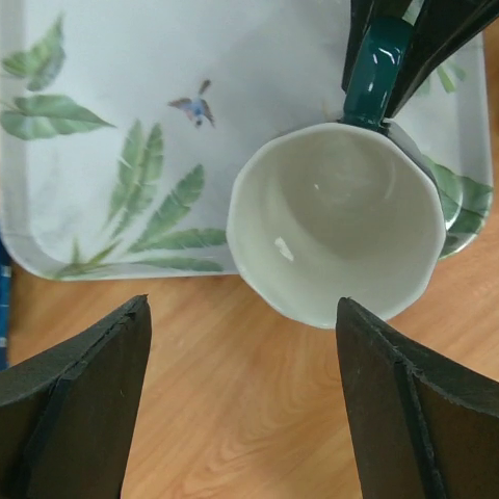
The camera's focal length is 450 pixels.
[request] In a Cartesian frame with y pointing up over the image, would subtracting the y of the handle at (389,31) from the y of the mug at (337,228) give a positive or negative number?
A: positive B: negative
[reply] B
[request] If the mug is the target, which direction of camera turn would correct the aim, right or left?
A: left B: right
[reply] B
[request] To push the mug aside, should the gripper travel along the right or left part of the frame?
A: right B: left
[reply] A
